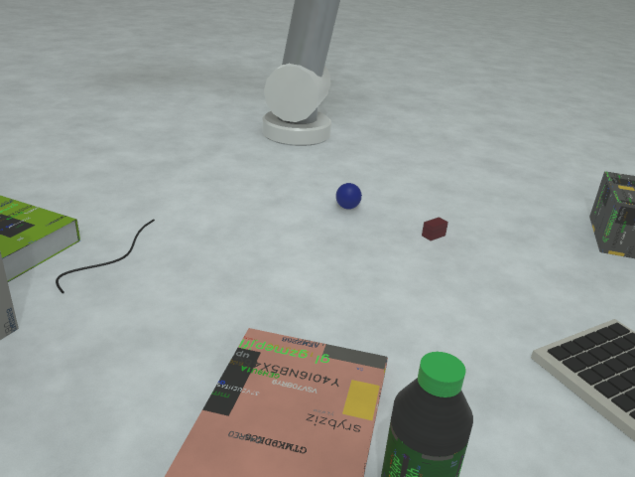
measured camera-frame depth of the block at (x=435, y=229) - 0.81 m
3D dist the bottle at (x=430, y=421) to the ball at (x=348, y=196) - 0.52 m
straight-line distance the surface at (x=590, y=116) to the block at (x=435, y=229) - 0.85 m
